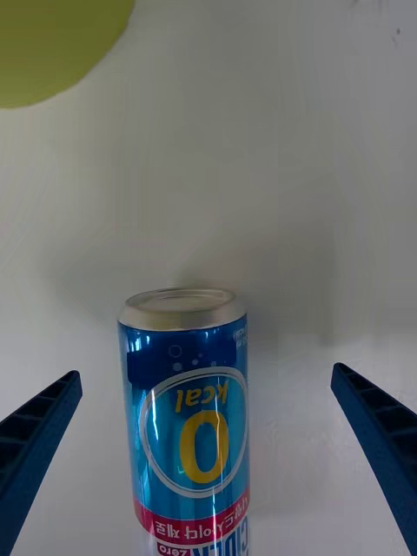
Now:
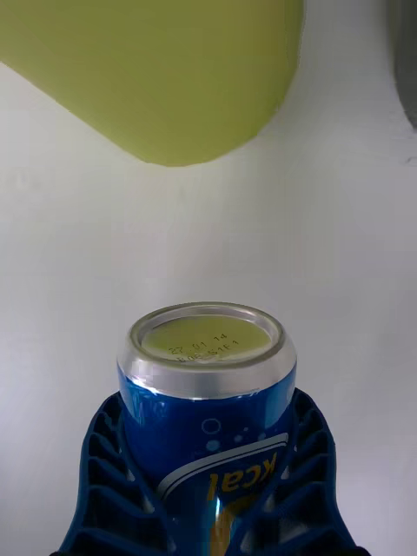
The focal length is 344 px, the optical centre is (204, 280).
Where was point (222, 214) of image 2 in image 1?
[118, 164]
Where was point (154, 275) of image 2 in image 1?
[59, 267]
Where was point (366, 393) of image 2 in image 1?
[349, 349]
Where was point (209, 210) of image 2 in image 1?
[101, 163]
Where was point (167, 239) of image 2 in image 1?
[59, 216]
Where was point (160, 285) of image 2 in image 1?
[70, 278]
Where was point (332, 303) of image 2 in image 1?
[287, 249]
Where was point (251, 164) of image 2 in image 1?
[136, 82]
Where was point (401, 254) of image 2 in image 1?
[364, 161]
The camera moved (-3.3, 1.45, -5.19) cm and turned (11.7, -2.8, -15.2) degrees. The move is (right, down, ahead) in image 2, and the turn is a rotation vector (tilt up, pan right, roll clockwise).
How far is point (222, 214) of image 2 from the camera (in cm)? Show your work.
In image 1: (118, 164)
Lens distortion: small
Without the rotation = (118, 164) rotated by (-11.7, 2.8, 15.2) degrees = (162, 223)
Shift in x = 162 - 222 = -60 px
Pixels from centre = 162 - 204 = -42 px
Depth = (focal length * move right - pixels from centre * move ahead) / shift = (344 * (-3.3) - (-42) * (-5.19)) / (-60) = (-1135.2 - 217.98) / (-60) = -1353.18 / (-60) = 22.6 cm
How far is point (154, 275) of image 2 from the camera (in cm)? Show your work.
In image 1: (59, 267)
Lens distortion: small
Without the rotation = (59, 267) rotated by (-11.7, 2.8, 15.2) degrees = (77, 301)
Shift in x = 77 - 154 = -77 px
Pixels from centre = 77 - 204 = -127 px
Depth = (focal length * move right - pixels from centre * move ahead) / shift = (344 * (-3.3) - (-127) * (-5.19)) / (-77) = (-1135.2 - 659.13) / (-77) = -1794.33 / (-77) = 23.3 cm
